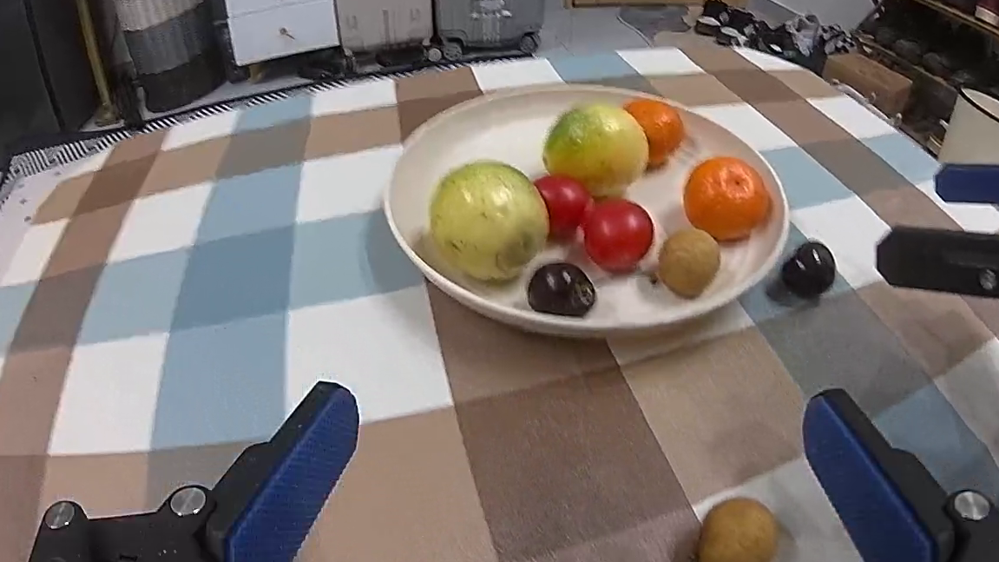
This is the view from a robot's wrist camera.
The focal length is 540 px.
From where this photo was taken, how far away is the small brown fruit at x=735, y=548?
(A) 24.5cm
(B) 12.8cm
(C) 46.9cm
(B) 12.8cm
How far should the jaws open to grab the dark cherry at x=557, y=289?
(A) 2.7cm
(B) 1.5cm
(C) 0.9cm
(A) 2.7cm
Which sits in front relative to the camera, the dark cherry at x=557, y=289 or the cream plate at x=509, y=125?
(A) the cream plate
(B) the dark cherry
(B) the dark cherry
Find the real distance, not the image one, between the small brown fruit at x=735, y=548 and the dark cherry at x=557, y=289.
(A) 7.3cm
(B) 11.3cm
(B) 11.3cm
